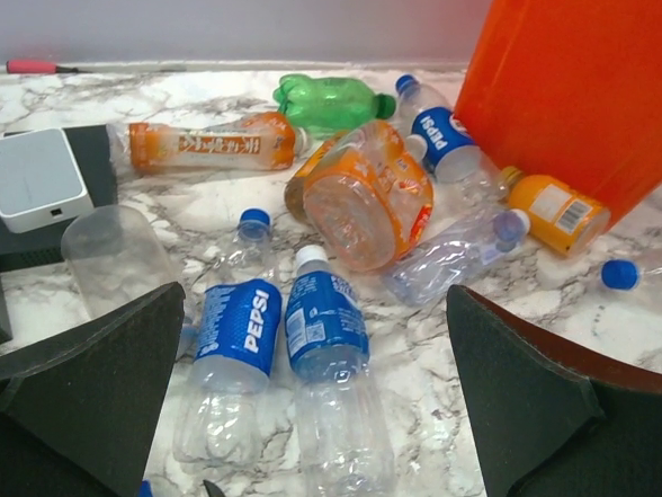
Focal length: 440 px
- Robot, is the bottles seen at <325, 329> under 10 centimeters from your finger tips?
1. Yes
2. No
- 2.
